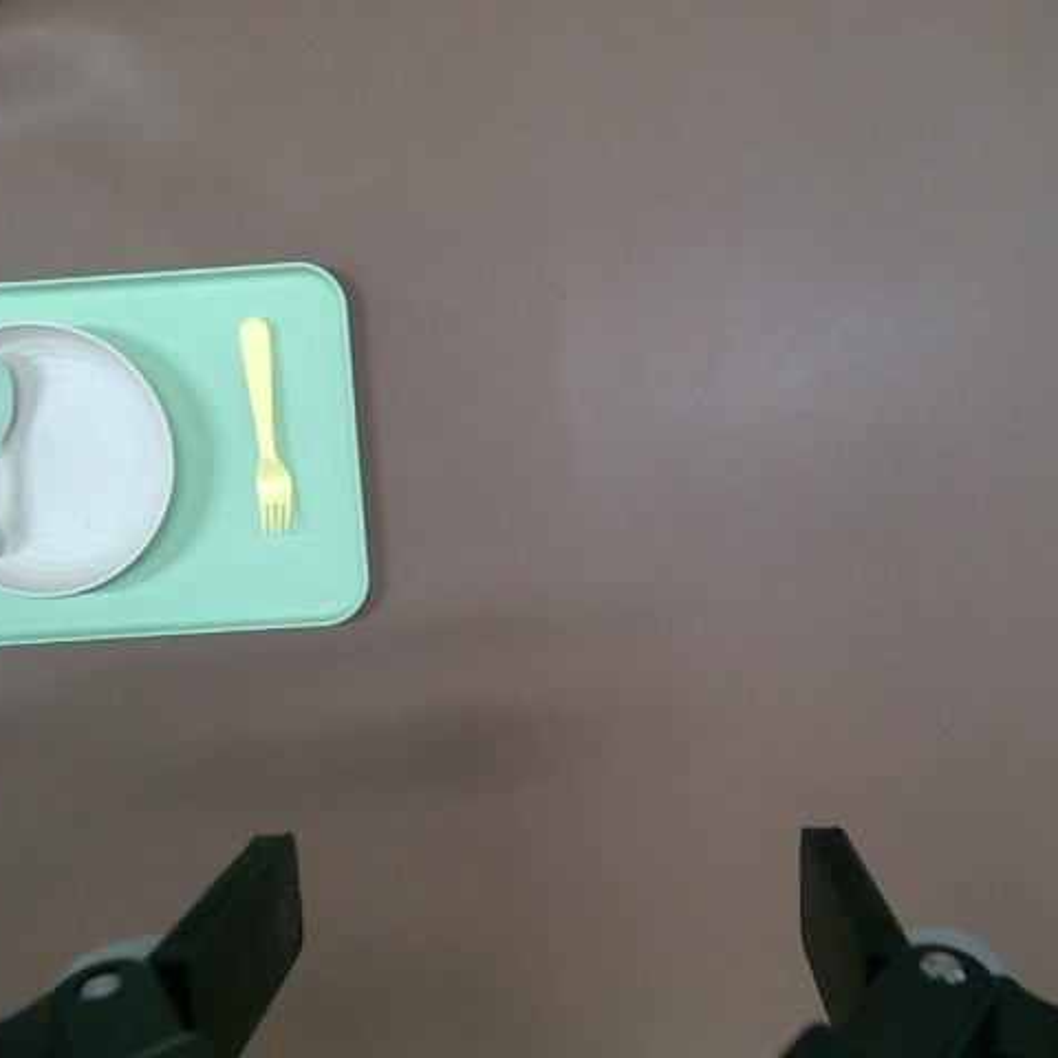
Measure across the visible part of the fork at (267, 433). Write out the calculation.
Real size: about 15.9 cm
Edges: (255, 317), (279, 534)
Apparent size = sqrt((279 - 255)^2 + (534 - 317)^2) = 218 px
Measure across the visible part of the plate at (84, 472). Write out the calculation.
Real size: about 19.9 cm
Edges: (38, 325), (38, 596)
Apparent size = 596 - 325 = 271 px
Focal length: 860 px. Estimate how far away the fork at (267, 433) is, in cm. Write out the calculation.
Depth = focal length * real size / apparent size = 860 * 15.9 / 218 = 62.7 cm
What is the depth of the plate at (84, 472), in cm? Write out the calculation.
Depth = focal length * real size / apparent size = 860 * 19.9 / 271 = 63.2 cm
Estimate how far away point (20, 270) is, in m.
0.623
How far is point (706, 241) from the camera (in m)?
0.614
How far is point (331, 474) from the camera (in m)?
0.629
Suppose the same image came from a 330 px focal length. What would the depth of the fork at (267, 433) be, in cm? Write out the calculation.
Depth = focal length * real size / apparent size = 330 * 15.9 / 218 = 24.1 cm
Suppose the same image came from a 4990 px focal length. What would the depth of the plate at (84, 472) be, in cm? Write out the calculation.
Depth = focal length * real size / apparent size = 4990 * 19.9 / 271 = 366.4 cm
